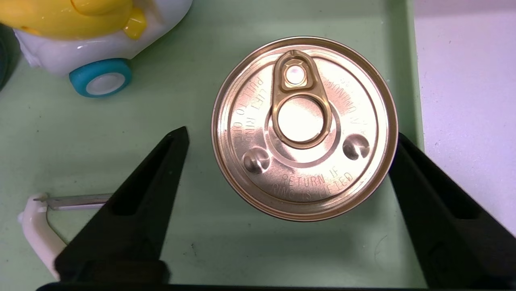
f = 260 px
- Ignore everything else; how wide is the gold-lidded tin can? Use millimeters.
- 67 millimeters
